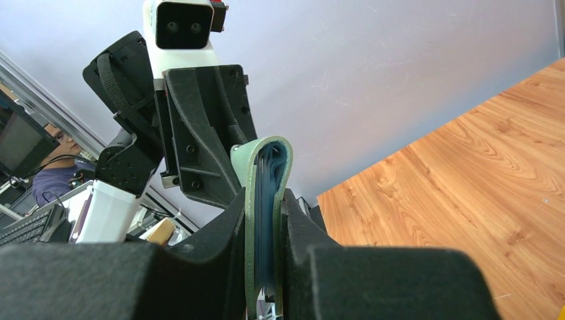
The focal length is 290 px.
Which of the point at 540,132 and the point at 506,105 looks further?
the point at 506,105

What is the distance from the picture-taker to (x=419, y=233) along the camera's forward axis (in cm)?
52.4

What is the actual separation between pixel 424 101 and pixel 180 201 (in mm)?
662

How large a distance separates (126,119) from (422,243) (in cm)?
50.1

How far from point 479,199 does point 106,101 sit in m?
0.586

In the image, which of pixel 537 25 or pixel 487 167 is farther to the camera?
pixel 537 25

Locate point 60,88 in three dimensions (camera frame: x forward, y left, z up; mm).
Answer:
(585, 451, 144)

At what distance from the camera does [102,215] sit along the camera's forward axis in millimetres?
348

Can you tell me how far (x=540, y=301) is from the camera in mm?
365

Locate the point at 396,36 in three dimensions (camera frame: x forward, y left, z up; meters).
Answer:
(0.608, -0.250, 0.260)

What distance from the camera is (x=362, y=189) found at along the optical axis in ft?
2.252

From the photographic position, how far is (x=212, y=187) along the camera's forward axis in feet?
0.720

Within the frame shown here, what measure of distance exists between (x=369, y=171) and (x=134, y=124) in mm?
569

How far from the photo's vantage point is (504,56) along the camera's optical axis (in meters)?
0.651

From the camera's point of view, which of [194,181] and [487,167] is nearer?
[194,181]

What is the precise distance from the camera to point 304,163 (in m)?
0.742

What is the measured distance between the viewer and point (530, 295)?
14.74 inches

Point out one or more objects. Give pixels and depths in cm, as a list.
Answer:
- holder [267,174]: 11.3 cm
